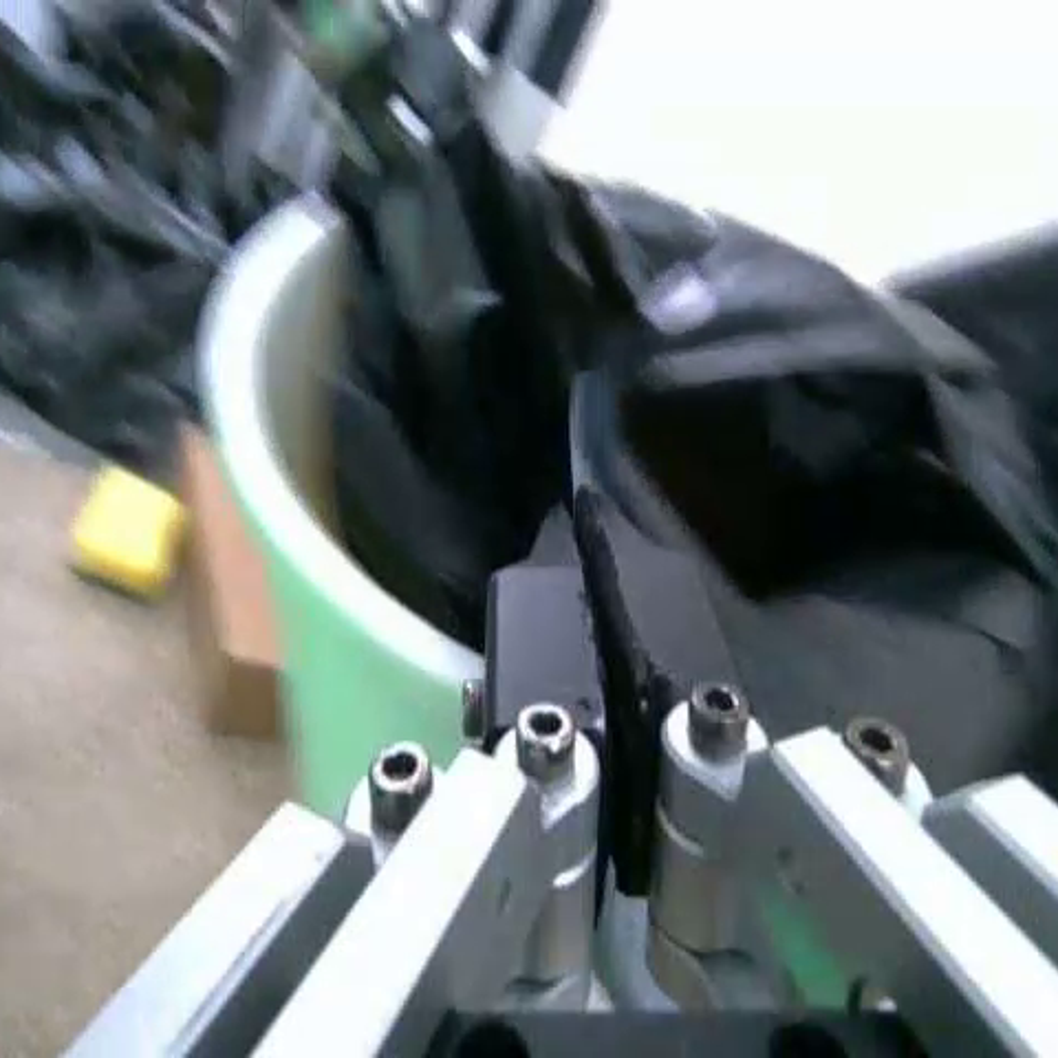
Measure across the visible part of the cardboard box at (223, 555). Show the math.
Real size ~ 25.7 cm
Edge pixels: (209, 443), (246, 734)
Apparent size = sqrt((246 - 209)**2 + (734 - 443)**2) = 293 px
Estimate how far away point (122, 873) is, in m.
0.446
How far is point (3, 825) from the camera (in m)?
0.425
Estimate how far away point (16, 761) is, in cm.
45.6
